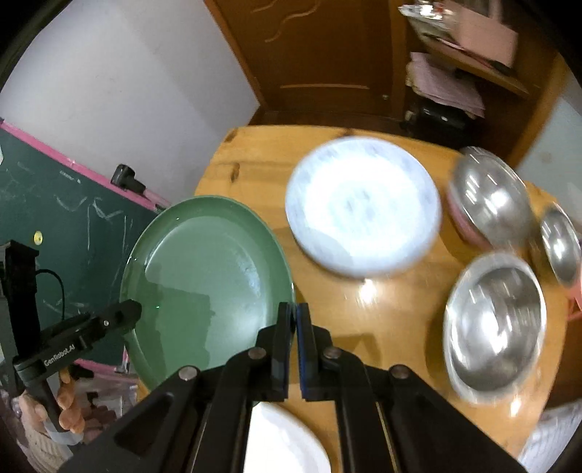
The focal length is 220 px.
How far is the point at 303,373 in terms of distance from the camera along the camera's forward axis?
68 mm

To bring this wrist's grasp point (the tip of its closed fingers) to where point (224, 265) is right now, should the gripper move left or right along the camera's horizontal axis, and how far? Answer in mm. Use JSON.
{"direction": "left", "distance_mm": 49}

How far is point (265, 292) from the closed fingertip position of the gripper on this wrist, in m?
0.024

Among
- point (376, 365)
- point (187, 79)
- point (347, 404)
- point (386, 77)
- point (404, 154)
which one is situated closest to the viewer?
point (347, 404)

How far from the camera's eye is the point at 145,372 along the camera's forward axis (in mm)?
136

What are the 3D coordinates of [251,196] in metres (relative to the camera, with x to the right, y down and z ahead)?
(-0.058, -0.078, 0.311)

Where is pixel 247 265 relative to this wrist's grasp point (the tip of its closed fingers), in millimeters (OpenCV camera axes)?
(-31, -26, 20)

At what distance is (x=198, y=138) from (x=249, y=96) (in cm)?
53.2

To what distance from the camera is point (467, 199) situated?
0.188m

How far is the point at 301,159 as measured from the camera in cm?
30.8

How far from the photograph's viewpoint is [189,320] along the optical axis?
0.493ft

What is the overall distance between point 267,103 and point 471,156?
147.3 centimetres

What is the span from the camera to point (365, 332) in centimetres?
21.9

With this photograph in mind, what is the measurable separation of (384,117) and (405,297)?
1.312 metres

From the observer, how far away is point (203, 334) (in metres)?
0.144

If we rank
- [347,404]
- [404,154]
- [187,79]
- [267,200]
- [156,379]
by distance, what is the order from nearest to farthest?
[347,404] → [156,379] → [404,154] → [267,200] → [187,79]

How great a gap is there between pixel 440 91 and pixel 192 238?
88.4 cm

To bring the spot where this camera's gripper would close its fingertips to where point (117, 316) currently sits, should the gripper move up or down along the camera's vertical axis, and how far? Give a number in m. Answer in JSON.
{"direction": "down", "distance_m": 0.022}

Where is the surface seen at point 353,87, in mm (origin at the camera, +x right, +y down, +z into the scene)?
(350, -922, 978)

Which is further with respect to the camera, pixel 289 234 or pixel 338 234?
pixel 289 234

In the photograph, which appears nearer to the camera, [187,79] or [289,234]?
[289,234]

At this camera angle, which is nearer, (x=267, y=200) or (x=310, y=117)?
(x=267, y=200)

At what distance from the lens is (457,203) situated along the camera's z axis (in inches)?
6.83

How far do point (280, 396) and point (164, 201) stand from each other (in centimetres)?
61.0

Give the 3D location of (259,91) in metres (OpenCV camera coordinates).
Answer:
(-0.214, -1.049, 1.179)

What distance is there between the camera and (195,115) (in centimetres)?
85.9

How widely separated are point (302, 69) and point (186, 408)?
55.30 inches
